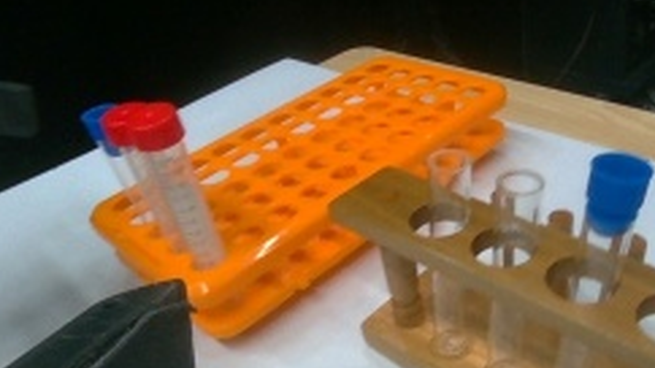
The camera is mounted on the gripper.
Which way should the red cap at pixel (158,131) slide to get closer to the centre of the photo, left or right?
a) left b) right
b

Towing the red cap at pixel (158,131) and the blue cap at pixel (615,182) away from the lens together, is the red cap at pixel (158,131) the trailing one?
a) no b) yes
a

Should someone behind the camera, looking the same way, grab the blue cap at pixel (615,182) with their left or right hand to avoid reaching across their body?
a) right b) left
a

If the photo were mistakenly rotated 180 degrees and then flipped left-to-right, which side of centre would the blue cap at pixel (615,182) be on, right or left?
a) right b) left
a

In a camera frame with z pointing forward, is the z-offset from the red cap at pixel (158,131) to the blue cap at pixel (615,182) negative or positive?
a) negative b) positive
a

